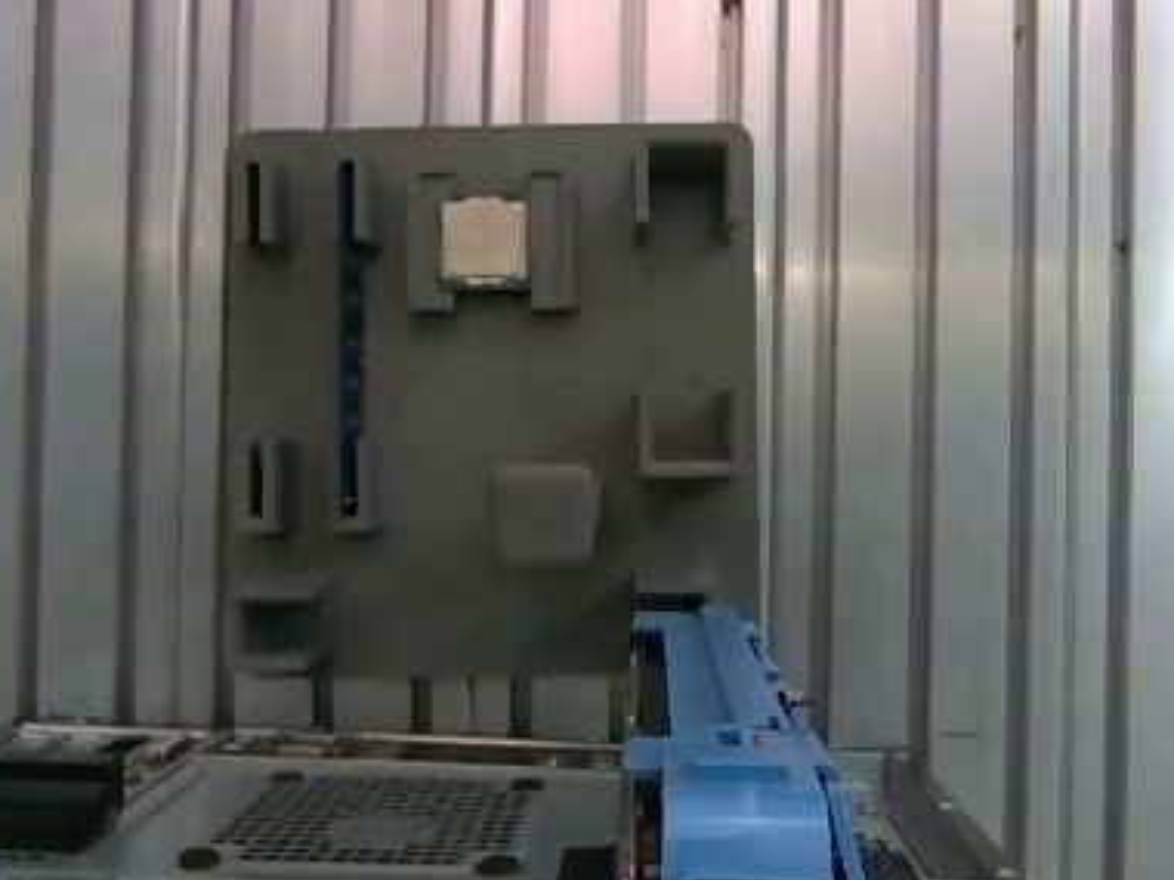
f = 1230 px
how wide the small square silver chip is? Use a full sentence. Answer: Edge to edge, the small square silver chip spans 3.3 centimetres.
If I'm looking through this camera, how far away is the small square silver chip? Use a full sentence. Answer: From the lens, the small square silver chip is about 47.4 centimetres away.
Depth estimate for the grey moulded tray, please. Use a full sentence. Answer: The grey moulded tray sits 48.4 centimetres from the camera.
